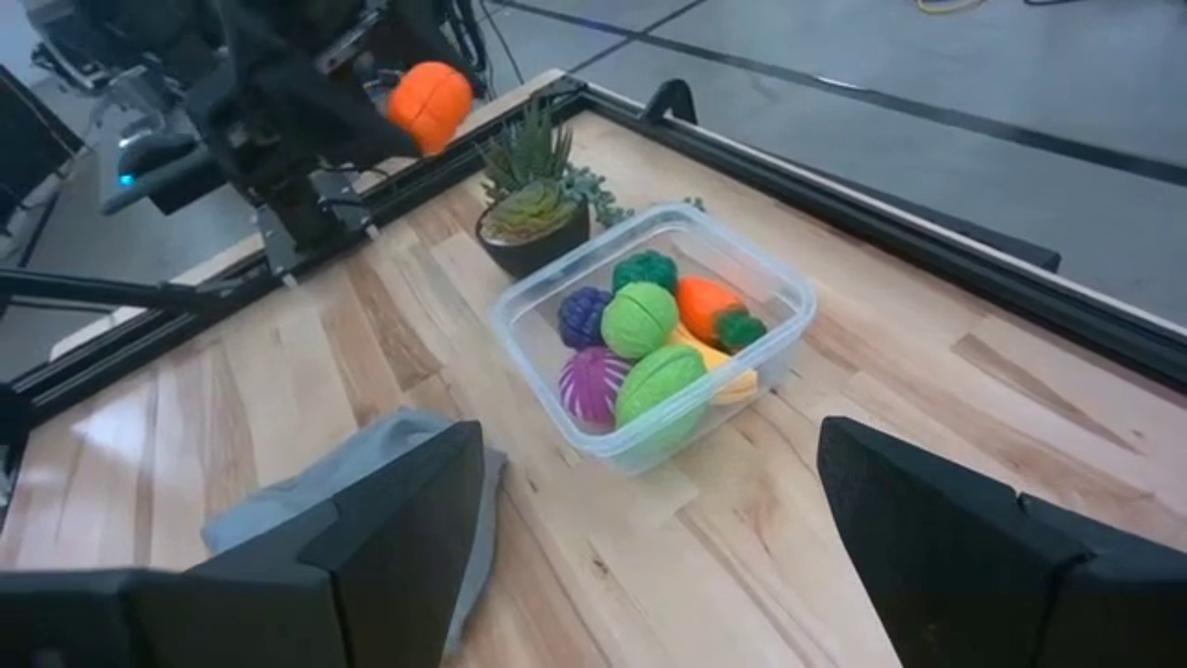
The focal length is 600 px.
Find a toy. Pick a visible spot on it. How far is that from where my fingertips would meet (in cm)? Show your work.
Where the fingertips would meet: at (654, 440), depth ~ 10.9 cm
Toy: at (640, 316), depth ~ 37.2 cm
Ahead = object depth - fingertip depth = 37.2 - 10.9 = 26.3 cm
Right of the fingertips ~ 1.7 cm
Down from the fingertips ~ -3.1 cm
Straight-line distance = sqrt(ahead**2 + right**2 + down**2) = sqrt(26.3**2 + 1.7**2 + (-3.1)**2) = 26.5 cm
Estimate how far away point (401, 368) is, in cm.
52.2
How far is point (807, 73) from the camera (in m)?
2.517
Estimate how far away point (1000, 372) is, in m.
0.353
